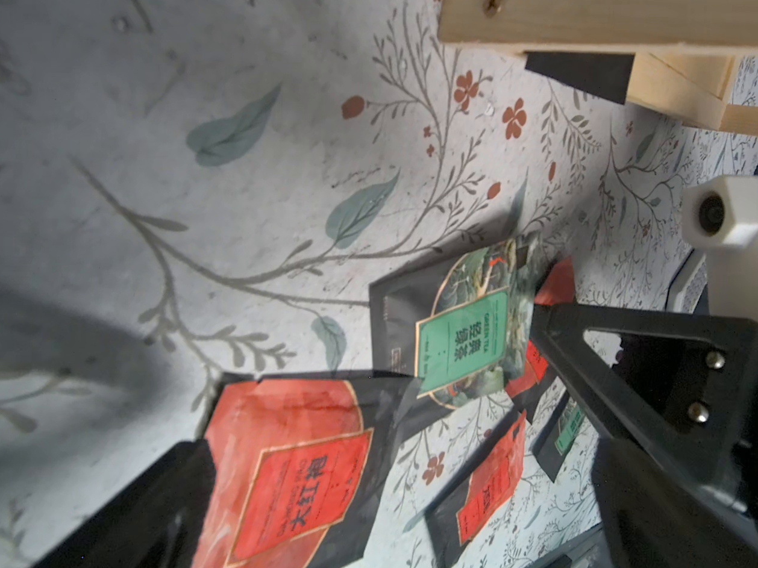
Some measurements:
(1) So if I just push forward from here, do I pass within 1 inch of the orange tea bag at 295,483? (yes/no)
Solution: No.
